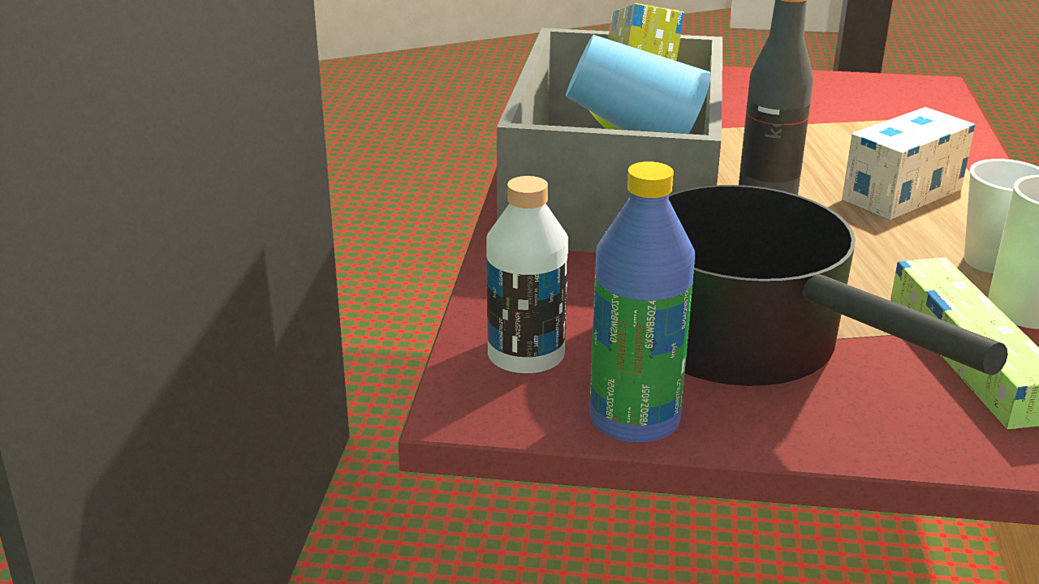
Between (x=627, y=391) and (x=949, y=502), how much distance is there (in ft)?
0.773

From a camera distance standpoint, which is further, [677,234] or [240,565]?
[240,565]

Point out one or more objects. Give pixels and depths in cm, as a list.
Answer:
- cup (638, 88): 107.5 cm
- box (980, 316): 93.9 cm

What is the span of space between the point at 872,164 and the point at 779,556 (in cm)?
76.6

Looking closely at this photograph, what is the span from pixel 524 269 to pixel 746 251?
24.9 centimetres

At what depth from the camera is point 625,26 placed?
1.221 m

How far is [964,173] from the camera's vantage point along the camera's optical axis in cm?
122.9

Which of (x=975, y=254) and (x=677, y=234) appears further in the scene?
(x=975, y=254)

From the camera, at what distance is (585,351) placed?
96.3 centimetres

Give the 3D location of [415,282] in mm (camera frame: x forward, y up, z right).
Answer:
(2446, 19, -216)

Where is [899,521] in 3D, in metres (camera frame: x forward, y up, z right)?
(1.805, -0.351, 0.580)

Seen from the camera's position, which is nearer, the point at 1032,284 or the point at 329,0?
the point at 1032,284

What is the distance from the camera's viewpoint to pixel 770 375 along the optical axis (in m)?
0.917

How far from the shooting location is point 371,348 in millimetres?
2225

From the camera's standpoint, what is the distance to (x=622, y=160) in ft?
3.484

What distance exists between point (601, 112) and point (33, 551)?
61.9 centimetres

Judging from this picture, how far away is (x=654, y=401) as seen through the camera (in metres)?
0.841

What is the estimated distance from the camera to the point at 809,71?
111.6 centimetres
